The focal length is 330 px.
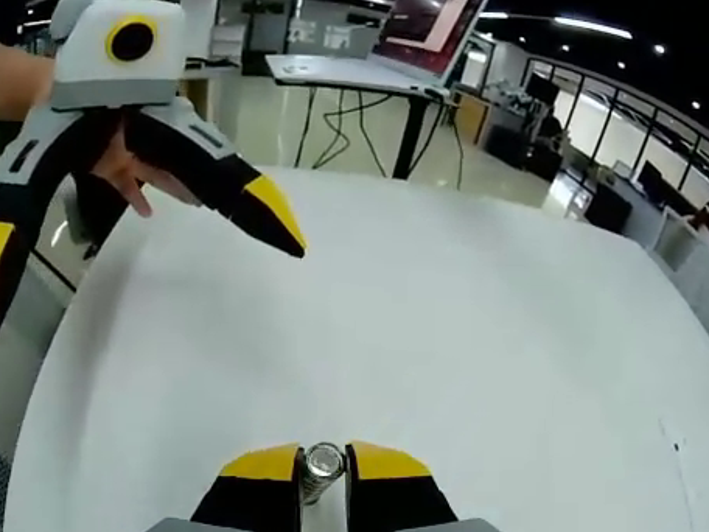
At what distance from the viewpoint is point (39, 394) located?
126mm

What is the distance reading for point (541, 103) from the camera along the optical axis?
150.64 inches

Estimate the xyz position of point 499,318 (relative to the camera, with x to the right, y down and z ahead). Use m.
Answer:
(0.138, 0.045, 0.287)

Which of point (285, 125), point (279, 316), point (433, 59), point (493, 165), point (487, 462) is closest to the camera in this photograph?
point (487, 462)

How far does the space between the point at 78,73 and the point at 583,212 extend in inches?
201.04

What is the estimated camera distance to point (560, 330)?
0.296 metres

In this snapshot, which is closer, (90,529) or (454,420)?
(90,529)

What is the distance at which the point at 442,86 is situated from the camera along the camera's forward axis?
44.9 cm

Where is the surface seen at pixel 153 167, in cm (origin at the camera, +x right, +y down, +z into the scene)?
(-13.4, -7.2, 18.8)

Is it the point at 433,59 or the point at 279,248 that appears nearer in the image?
the point at 279,248

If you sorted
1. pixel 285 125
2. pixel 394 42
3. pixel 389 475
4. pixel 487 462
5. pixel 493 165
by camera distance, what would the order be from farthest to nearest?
pixel 493 165 > pixel 285 125 > pixel 394 42 > pixel 487 462 > pixel 389 475

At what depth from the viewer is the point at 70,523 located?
78 mm

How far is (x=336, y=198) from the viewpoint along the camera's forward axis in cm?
40.4

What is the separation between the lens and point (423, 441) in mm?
176

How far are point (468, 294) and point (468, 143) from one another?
4.928 meters

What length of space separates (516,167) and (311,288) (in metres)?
5.083

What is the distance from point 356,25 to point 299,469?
5.695 meters

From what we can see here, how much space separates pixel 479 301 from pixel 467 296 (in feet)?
0.046

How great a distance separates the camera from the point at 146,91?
138 mm

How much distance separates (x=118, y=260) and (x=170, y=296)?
0.078m

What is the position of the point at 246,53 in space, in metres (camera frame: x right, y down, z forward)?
(-1.633, -3.598, 4.451)

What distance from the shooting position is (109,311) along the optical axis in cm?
19.6

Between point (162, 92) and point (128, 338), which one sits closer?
point (162, 92)
